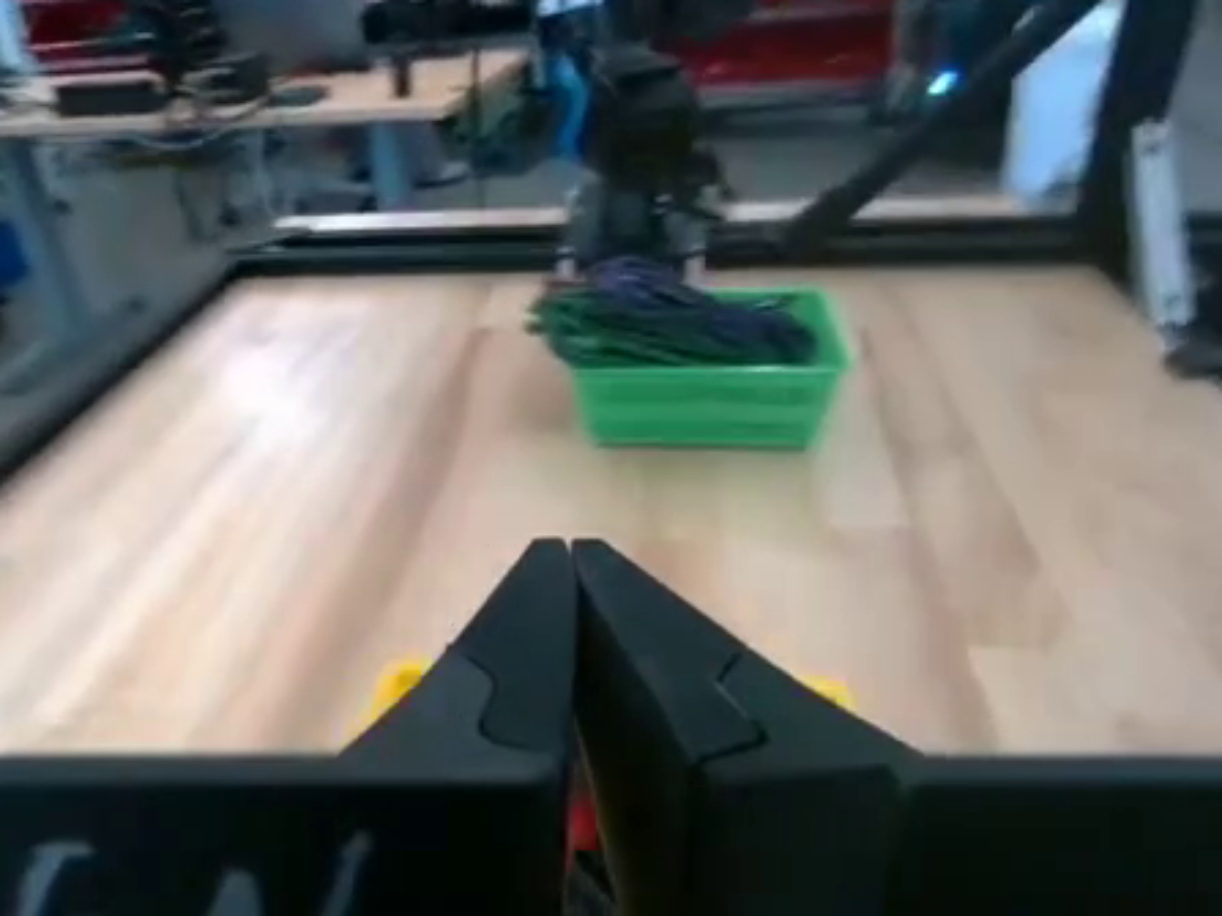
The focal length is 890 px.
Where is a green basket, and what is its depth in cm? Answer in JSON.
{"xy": [665, 406], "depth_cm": 49.5}
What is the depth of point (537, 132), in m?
2.246
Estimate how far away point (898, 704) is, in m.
0.345
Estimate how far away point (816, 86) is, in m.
4.154
